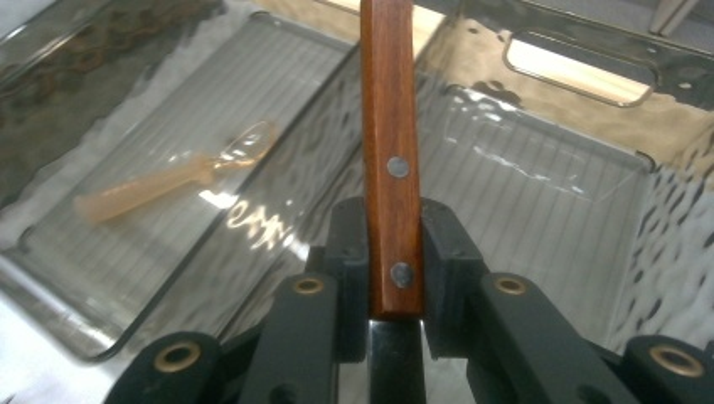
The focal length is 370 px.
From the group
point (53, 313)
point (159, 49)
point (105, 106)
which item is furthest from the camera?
point (159, 49)

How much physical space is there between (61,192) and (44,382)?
117 millimetres

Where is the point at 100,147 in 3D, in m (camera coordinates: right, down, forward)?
(-0.179, -0.038, 0.254)

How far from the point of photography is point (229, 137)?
0.263m

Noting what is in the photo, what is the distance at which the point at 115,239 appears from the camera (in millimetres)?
228

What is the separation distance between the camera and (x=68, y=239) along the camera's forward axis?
0.229 m

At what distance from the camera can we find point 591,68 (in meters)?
0.220

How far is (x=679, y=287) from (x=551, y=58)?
0.146 meters

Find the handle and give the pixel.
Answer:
(389, 108)

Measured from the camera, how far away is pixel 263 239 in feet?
0.638

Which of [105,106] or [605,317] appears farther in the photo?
[105,106]

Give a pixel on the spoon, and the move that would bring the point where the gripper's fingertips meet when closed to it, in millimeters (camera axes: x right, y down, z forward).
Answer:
(177,180), offset (-125, -20, 124)

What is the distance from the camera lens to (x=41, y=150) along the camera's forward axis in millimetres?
224

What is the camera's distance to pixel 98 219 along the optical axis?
0.226 metres

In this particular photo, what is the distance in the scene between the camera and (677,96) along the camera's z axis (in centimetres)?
20.7

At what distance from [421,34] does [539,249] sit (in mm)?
165

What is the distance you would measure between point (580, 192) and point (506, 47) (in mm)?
106

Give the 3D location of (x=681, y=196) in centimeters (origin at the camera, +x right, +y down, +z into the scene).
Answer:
(17.2, -0.3, 19.2)

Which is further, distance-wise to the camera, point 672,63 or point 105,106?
point 105,106
